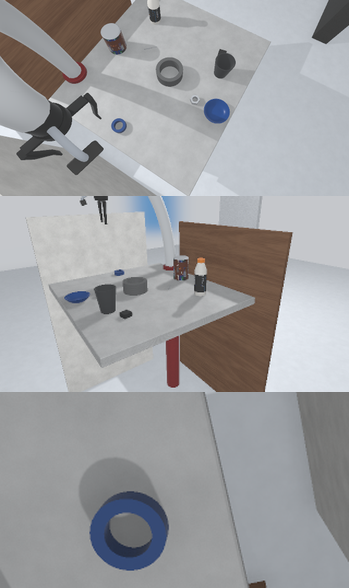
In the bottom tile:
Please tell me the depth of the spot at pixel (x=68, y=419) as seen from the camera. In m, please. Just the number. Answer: 0.351
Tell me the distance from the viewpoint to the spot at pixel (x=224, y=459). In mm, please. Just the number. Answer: 1203
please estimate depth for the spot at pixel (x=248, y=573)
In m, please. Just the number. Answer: 1.273
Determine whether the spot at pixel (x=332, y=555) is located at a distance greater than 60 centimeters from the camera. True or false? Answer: true
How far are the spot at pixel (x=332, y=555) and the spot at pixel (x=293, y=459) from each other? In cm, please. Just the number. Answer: 26.4
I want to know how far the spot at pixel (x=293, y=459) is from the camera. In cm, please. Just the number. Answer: 118.9
